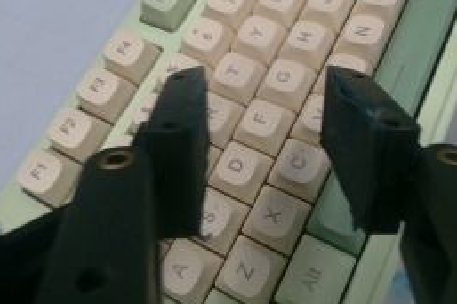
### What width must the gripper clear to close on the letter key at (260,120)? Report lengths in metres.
Probably around 0.016 metres.

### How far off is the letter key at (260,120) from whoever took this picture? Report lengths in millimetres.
137 millimetres from the camera.

